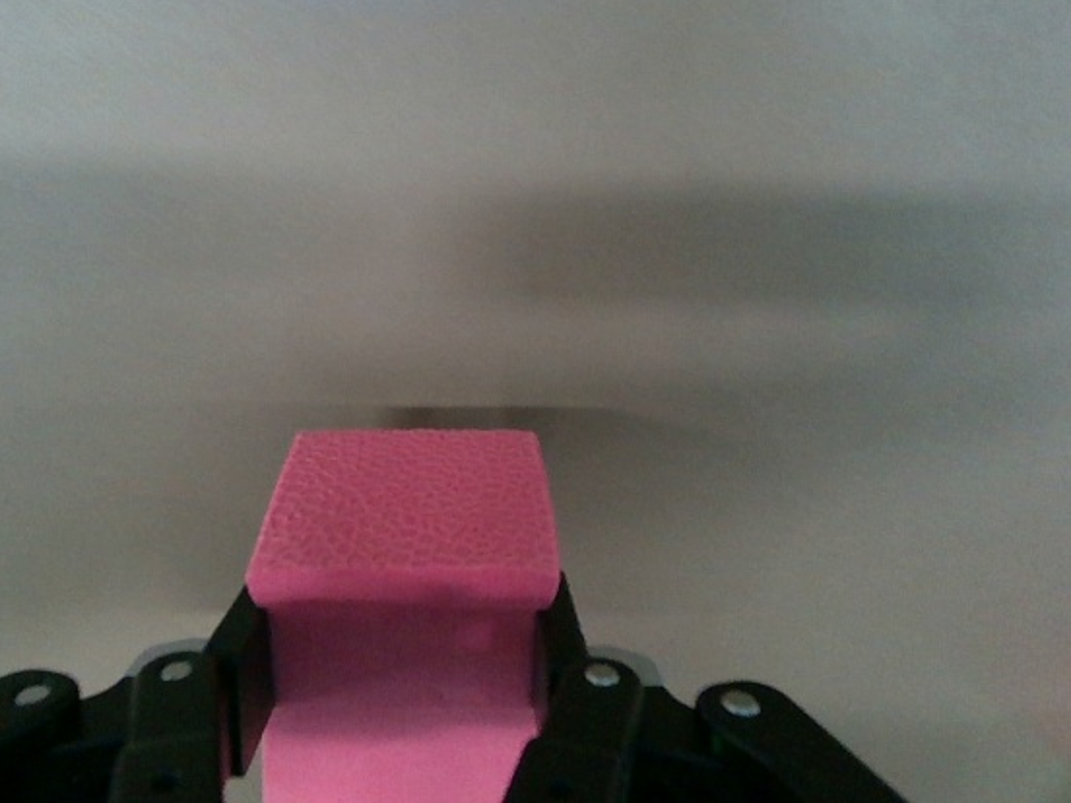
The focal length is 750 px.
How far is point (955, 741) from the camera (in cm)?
26.5
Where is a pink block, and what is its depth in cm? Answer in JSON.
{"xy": [404, 569], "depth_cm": 12.8}
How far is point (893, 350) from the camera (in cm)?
21.5
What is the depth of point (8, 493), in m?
0.219
